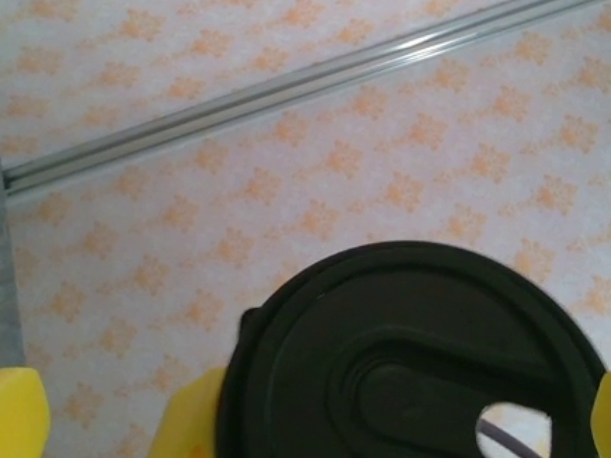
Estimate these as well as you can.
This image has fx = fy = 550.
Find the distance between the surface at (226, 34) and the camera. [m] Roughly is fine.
about 0.67 metres

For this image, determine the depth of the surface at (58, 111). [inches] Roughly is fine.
about 28 inches

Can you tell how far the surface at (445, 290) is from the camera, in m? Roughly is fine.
about 0.13 metres

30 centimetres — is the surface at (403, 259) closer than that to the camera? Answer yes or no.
yes

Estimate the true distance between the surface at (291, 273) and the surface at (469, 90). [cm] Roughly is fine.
about 36 centimetres

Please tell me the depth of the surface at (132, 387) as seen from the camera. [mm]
about 742 millimetres

